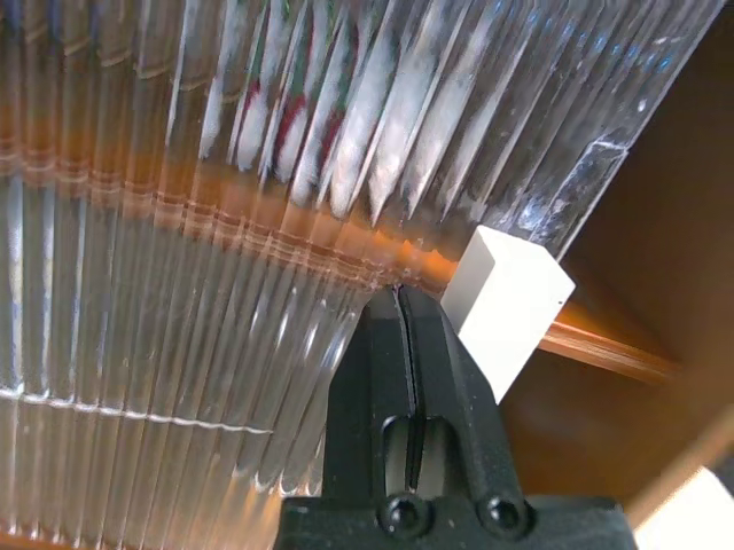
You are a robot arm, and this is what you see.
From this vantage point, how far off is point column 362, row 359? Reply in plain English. Roughly 0.080 meters.
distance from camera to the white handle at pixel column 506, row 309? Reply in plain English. About 0.095 meters.
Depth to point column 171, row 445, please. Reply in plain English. Its depth is about 0.170 meters.
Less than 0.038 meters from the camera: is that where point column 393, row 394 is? nope
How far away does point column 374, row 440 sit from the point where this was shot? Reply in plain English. Looks like 0.065 meters.
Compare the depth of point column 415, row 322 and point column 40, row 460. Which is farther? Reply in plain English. Point column 40, row 460 is further away.
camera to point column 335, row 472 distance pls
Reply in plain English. 0.063 meters from the camera.
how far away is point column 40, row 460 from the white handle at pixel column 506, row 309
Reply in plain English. approx 0.179 meters
